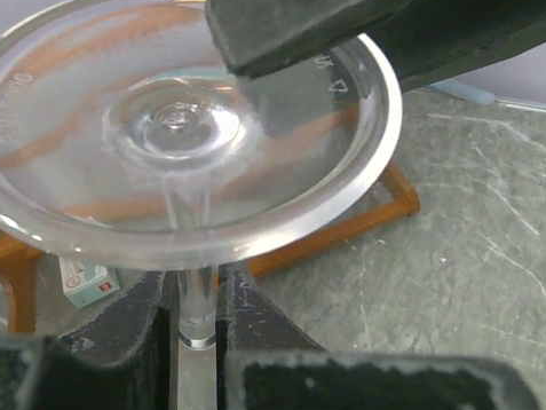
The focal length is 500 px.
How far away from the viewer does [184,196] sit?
3.18 inches

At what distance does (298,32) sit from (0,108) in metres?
0.054

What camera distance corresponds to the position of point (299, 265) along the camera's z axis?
572 mm

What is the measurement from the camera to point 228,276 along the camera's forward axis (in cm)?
11.6

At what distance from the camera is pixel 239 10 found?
70mm

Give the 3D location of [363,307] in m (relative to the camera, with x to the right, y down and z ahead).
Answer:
(0.092, 0.105, 0.521)

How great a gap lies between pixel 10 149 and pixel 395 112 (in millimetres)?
65

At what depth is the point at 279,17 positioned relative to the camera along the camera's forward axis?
0.068m

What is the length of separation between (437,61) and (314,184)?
43 mm

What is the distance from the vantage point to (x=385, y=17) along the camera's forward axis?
73 millimetres

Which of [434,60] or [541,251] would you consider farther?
[541,251]

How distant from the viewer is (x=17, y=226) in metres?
0.068

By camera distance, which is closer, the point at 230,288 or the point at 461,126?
the point at 230,288

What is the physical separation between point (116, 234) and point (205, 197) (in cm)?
1.7

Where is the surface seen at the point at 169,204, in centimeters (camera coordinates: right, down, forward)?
(-1.7, 0.0, 7.9)

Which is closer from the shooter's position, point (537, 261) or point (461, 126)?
point (537, 261)

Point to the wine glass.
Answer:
(173, 126)

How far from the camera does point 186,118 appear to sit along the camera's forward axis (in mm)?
92
